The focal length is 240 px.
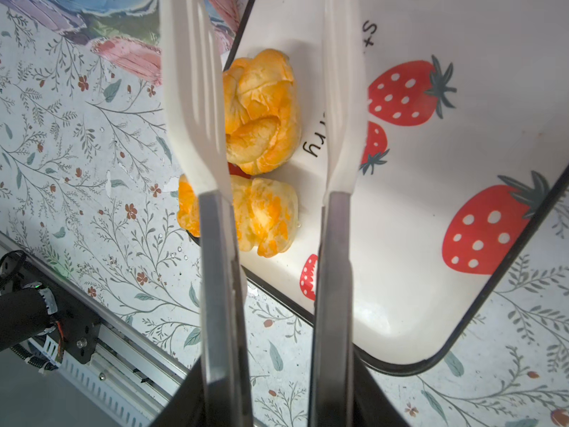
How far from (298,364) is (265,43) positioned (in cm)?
28.7

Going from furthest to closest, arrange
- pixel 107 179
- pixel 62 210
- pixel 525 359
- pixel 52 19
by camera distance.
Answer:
pixel 62 210 → pixel 107 179 → pixel 525 359 → pixel 52 19

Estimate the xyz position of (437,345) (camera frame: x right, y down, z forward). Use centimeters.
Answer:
(11.8, 9.5, 18.8)

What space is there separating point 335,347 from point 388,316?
0.173 metres

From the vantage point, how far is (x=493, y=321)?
0.189 metres

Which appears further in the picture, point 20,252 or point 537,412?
point 20,252

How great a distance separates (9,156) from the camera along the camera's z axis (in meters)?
0.346

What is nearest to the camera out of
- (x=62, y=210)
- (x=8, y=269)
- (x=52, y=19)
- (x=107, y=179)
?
(x=52, y=19)

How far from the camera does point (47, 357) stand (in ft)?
1.185

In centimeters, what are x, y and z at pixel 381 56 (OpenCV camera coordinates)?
(7.7, -11.8, 19.0)

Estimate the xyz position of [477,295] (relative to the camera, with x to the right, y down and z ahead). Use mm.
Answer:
(139, 55, 176)

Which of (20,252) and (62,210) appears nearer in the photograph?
(62,210)

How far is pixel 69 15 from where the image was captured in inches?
6.19

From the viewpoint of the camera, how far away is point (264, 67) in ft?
0.580

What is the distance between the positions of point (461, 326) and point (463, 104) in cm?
15.4

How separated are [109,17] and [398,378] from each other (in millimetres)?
351

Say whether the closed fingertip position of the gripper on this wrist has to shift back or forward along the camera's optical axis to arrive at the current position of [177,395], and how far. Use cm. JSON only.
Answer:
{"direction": "back", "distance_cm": 3.8}

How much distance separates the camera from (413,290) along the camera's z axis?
0.199 meters

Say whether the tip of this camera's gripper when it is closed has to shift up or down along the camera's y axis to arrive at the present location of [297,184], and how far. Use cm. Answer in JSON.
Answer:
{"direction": "up", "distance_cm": 7.4}

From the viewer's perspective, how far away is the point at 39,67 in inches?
12.21

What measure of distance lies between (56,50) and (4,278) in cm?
29.7

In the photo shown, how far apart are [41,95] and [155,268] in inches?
10.94

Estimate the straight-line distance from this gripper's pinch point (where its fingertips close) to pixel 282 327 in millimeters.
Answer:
157

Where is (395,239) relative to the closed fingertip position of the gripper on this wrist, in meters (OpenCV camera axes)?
(0.095, -0.029, 0.105)

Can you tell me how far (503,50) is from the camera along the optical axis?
168 mm

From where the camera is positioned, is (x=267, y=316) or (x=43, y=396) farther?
(x=43, y=396)

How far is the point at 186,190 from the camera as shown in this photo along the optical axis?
0.680 feet
